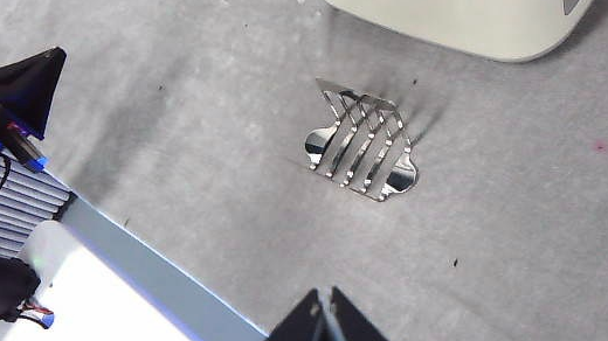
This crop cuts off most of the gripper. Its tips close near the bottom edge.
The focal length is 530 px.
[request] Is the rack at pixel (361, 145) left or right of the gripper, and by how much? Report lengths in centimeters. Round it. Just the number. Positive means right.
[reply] 3
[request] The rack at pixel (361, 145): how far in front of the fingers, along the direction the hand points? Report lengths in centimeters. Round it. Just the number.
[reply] 35
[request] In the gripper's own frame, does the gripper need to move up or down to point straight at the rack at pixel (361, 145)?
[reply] down
